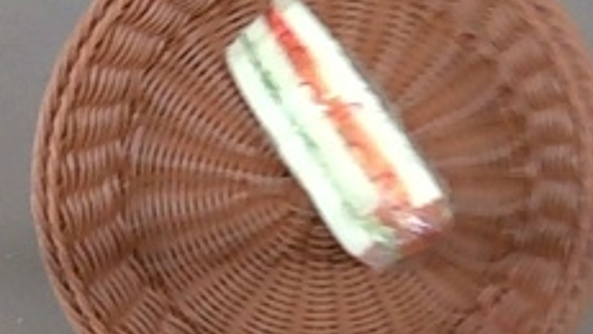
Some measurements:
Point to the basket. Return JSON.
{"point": [163, 242]}
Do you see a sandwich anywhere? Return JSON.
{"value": true}
